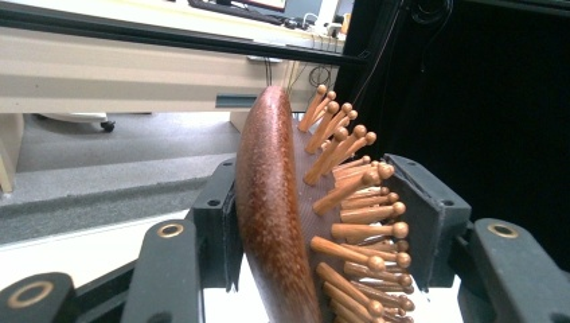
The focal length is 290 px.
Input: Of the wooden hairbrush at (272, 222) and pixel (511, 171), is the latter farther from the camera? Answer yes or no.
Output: yes
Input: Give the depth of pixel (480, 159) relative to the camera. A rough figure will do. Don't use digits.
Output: one hundred fourteen centimetres
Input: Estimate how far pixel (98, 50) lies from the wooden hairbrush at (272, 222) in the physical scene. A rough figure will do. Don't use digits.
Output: one hundred twenty-two centimetres
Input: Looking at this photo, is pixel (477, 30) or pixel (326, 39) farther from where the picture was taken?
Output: pixel (326, 39)
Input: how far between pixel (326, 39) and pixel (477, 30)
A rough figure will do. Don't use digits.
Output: sixty-four centimetres
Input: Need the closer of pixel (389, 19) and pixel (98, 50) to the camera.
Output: pixel (98, 50)
